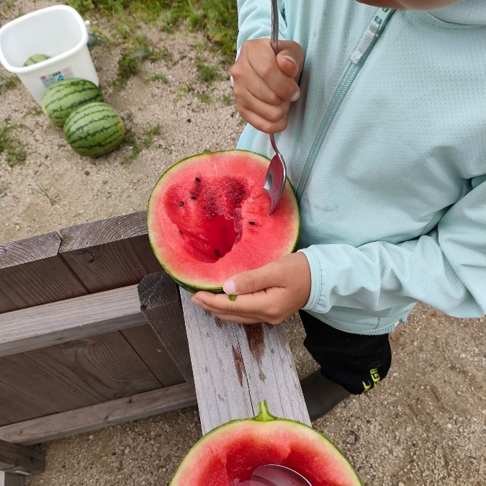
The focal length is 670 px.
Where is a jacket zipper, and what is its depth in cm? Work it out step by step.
Position in the image: (343, 89)
Opposite edges: (297, 200), (384, 9)
Size in the image = √((384 − 297)² + (200 − 9)²) = 210 px
Real size ≈ 25.3 cm
Distance = focal length × real size ÷ size in the image = 670 × 25.3 ÷ 210 = 80.7 cm
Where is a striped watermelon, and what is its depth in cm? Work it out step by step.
Position in the image: (68, 98)
Opposite edges: (42, 110), (96, 85)
Size in the image = √((96 − 42)² + (110 − 85)²) = 60 px
Real size ≈ 15.5 cm
Distance = focal length × real size ÷ size in the image = 670 × 15.5 ÷ 60 = 173.1 cm
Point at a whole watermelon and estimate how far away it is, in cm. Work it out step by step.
Position in the image: (94, 129)
Opposite edges: (64, 134), (123, 124)
Size in the image = √((123 − 64)² + (134 − 124)²) = 60 px
Real size ≈ 15.3 cm
Distance = focal length × real size ÷ size in the image = 670 × 15.3 ÷ 60 = 170.8 cm
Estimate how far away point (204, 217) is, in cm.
95.3
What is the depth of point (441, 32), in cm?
74.0
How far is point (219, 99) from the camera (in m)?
1.927
